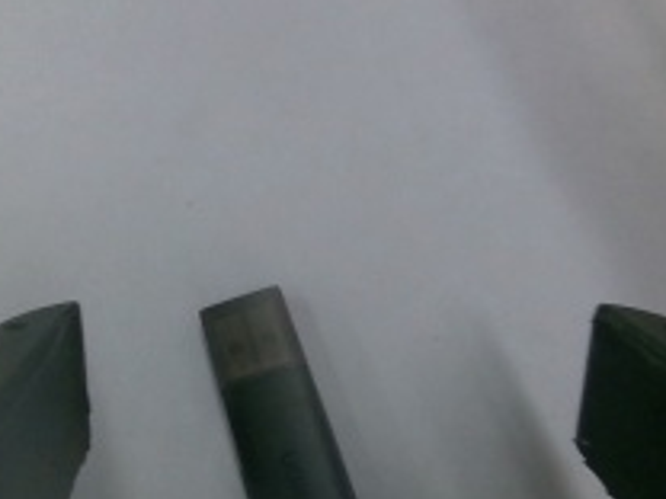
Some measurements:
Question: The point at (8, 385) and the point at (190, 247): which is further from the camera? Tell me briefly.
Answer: The point at (190, 247) is more distant.

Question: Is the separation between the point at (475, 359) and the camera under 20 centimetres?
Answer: Yes

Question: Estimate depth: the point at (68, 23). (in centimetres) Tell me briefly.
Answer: Approximately 15.7 centimetres.

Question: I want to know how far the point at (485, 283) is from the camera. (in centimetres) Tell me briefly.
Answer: Maybe 13.6 centimetres.

